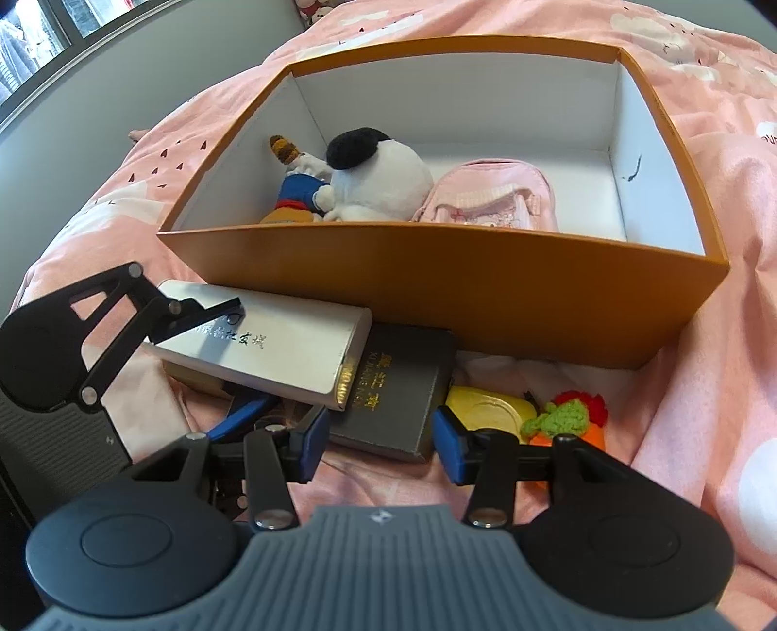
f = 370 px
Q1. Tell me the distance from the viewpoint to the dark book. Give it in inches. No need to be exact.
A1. The estimated depth of the dark book from the camera is 8 inches.

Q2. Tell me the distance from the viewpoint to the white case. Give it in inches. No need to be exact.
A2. The estimated depth of the white case from the camera is 7 inches.

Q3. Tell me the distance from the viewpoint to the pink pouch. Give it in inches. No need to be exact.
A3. The estimated depth of the pink pouch from the camera is 8 inches.

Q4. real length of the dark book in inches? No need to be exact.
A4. The object referred to as the dark book is roughly 3 inches long.

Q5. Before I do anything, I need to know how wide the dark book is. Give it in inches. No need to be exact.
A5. The dark book measures 2 inches across.

